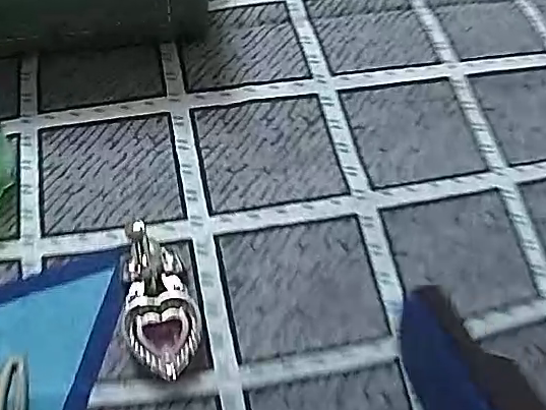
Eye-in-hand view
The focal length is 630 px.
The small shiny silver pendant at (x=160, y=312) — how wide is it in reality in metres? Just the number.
0.016
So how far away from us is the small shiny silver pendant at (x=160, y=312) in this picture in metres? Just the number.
0.139
